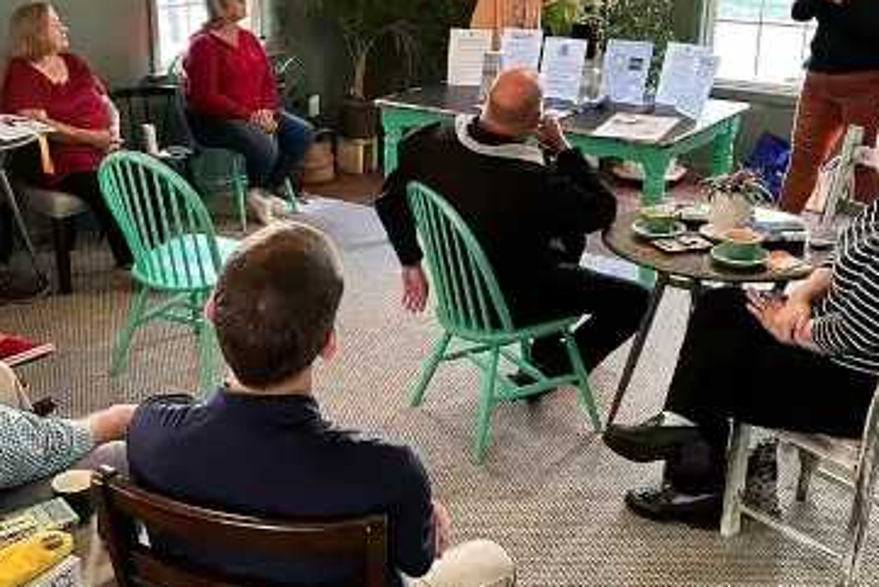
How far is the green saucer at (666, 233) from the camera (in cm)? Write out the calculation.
Edge pixels: (632, 227), (686, 231)
Real size: about 14.5 cm
Size in the image = sqrt((686 - 632)^2 + (231 - 227)^2) = 54 px
Focal length: about 1090 px
Depth = focal length * real size / size in the image = 1090 * 14.5 / 54 = 292.7 cm
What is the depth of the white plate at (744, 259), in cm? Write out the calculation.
Edge pixels: (710, 255), (766, 258)
Real size: about 13.5 cm
Size in the image = sqrt((766 - 710)^2 + (258 - 255)^2) = 56 px
Depth = focal length * real size / size in the image = 1090 * 13.5 / 56 = 262.8 cm
